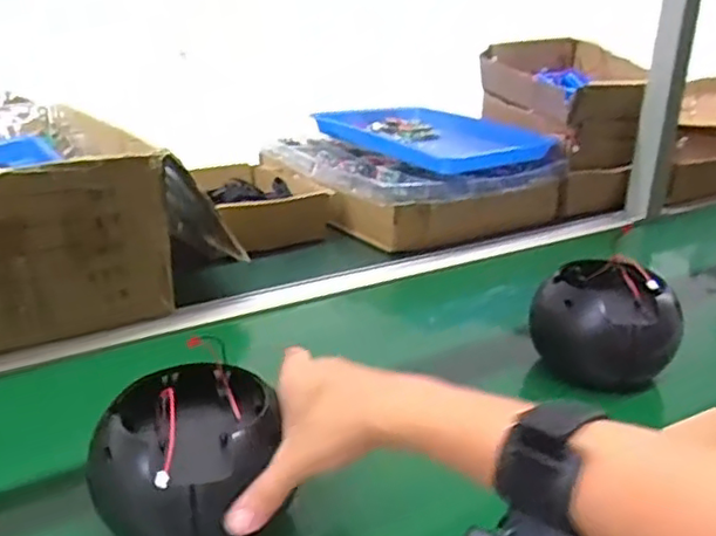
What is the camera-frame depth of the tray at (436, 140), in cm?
114.5
